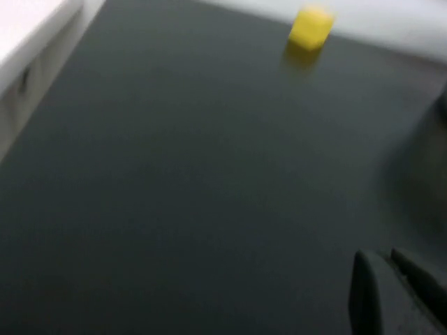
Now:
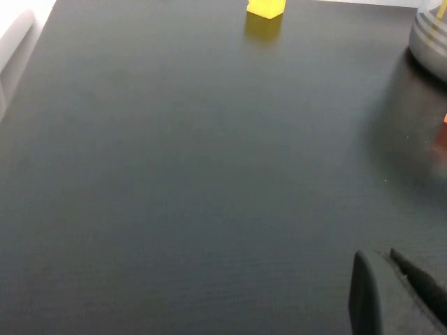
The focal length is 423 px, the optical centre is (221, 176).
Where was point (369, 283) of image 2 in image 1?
on the gripper
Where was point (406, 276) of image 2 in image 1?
on the gripper
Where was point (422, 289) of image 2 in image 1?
on the gripper
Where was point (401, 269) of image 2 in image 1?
on the gripper
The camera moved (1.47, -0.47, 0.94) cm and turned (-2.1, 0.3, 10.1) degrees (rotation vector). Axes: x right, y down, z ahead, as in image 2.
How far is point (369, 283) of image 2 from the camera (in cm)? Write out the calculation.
In image 1: it moves with the camera, so can't triangulate
Estimated depth ≈ 9.6 cm
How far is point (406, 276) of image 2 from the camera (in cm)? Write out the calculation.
In image 1: it moves with the camera, so can't triangulate
Estimated depth ≈ 9.4 cm
